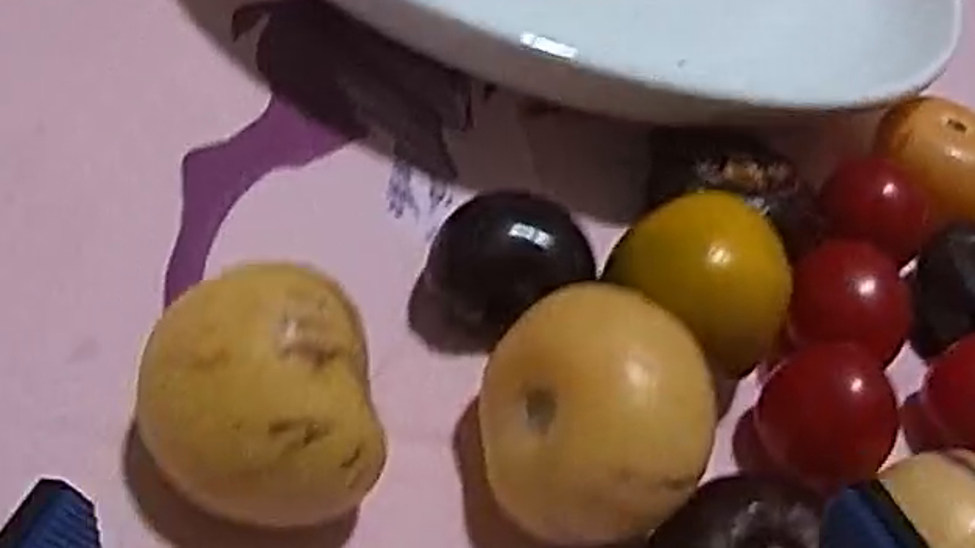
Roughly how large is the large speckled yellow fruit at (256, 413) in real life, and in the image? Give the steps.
Actual span ≈ 4.0 cm
Opposite edges: (228, 270), (280, 528)
Apparent span = √((280 − 228)² + (528 − 270)²) = 263 px
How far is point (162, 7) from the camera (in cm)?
23.1
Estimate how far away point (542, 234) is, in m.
0.176
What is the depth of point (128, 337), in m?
0.168
